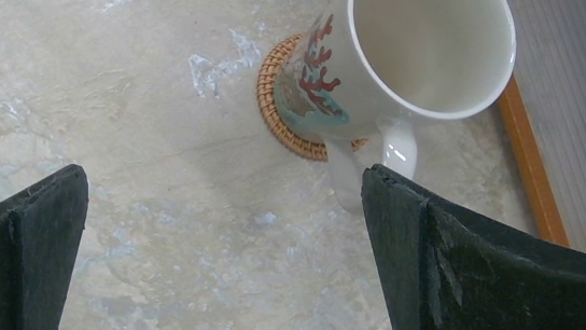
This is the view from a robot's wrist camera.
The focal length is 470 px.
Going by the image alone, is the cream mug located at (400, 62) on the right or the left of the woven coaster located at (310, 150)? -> right
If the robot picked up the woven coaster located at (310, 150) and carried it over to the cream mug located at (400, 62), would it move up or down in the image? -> up
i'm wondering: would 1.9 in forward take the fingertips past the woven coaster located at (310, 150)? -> no
